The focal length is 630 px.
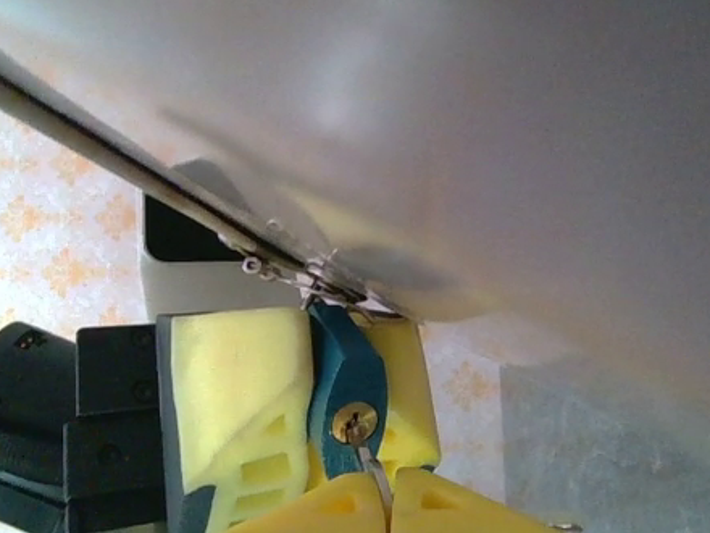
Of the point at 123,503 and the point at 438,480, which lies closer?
the point at 438,480

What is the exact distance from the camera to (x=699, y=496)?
26.7cm

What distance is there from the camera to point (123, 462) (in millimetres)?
168

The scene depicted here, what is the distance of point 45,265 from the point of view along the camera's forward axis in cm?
79.9

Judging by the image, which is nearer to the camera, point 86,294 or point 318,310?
point 318,310

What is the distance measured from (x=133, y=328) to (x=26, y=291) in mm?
706

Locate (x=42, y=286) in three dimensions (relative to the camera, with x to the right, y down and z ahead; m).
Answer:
(-0.383, 0.025, 0.795)

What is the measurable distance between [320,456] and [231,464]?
0.016 metres

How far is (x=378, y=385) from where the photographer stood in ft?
0.354

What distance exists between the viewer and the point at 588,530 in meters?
0.416

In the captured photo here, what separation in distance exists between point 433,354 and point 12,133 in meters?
0.605

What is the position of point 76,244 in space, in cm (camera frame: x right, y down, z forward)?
(-34.5, -2.7, 80.2)

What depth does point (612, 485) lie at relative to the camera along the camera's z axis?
370 millimetres

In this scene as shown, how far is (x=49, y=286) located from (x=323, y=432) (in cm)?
78.0

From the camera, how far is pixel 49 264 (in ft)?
2.623

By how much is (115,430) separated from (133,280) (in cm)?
65.9

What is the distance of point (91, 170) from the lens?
81.7 centimetres

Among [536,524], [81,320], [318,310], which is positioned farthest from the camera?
[81,320]

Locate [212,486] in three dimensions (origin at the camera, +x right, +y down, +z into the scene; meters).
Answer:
(-0.026, 0.041, 0.119)

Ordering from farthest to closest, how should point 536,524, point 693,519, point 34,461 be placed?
point 693,519, point 34,461, point 536,524

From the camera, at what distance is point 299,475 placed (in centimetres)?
12.5

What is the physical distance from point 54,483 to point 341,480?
196 millimetres

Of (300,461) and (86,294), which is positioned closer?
(300,461)
